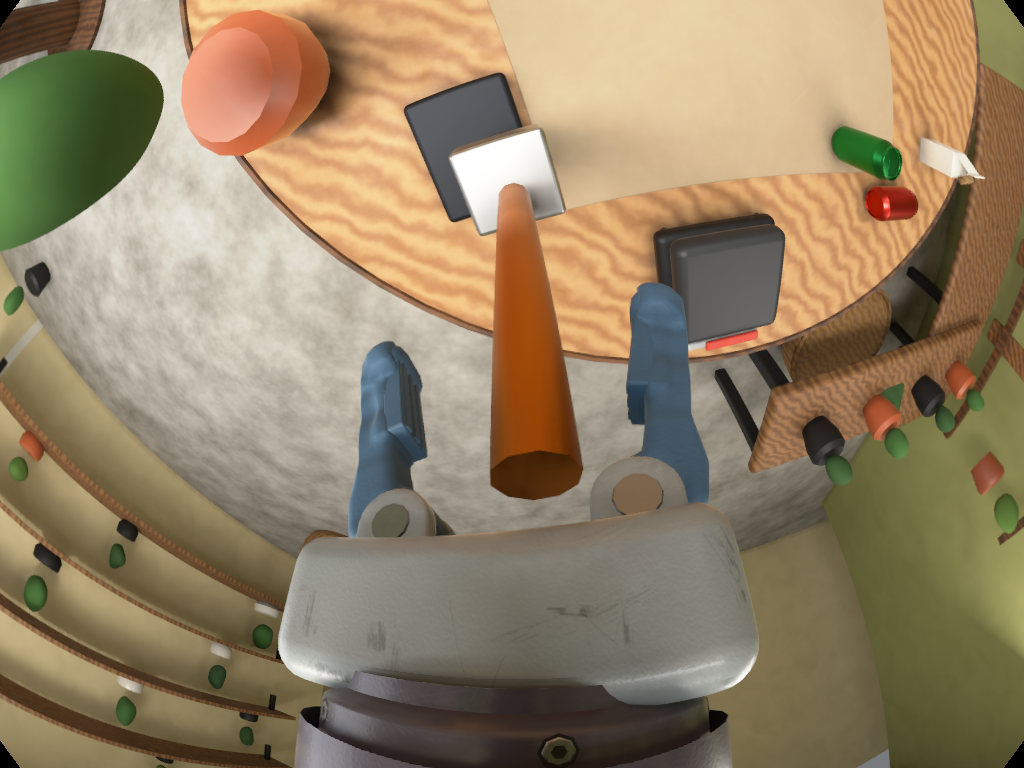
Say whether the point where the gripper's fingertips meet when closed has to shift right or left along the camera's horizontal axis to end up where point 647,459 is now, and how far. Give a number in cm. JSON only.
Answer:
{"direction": "right", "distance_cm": 2.4}

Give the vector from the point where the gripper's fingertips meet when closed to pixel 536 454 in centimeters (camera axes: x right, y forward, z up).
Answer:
(0.3, -4.5, -3.0)

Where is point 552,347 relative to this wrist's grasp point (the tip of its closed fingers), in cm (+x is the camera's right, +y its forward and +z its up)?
(0.9, -1.9, -0.5)

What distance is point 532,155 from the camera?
214 millimetres

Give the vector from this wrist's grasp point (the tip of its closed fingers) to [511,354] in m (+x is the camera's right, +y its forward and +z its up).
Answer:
(-0.002, -0.022, -0.008)

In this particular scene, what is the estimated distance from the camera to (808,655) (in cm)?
256.3

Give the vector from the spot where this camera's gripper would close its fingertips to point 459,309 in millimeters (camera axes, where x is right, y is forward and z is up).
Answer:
(-78, 416, 93)

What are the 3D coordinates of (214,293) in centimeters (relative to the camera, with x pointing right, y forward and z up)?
(-137.3, 132.1, 41.8)

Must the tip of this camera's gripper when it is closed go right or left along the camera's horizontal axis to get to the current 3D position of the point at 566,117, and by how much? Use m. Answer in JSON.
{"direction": "right", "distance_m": 0.060}

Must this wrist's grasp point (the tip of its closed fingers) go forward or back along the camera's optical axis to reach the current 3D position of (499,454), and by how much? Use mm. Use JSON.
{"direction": "back", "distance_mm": 41}

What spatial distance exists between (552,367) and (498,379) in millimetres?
14

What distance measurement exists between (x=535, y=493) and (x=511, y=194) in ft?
0.60

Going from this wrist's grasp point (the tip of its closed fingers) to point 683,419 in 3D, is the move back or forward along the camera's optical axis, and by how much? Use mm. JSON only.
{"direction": "back", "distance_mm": 49}

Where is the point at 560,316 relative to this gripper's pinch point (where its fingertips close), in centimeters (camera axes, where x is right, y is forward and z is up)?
(7.0, 42.8, 8.5)

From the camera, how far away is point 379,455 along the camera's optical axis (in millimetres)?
91

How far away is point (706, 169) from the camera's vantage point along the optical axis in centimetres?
38.3

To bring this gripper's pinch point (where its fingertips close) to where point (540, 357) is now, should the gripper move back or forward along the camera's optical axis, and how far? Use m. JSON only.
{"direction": "back", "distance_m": 0.024}

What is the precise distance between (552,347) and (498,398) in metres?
0.02

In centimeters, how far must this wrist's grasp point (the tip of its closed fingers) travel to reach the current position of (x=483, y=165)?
16.2

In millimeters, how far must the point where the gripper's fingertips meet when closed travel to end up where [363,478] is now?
66
